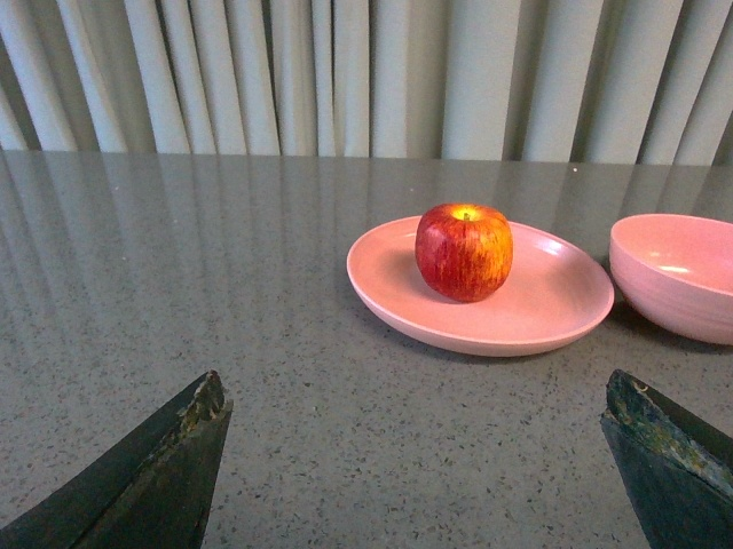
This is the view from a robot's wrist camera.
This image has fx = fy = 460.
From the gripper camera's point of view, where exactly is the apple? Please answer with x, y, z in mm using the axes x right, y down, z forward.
(67, -20, 309)
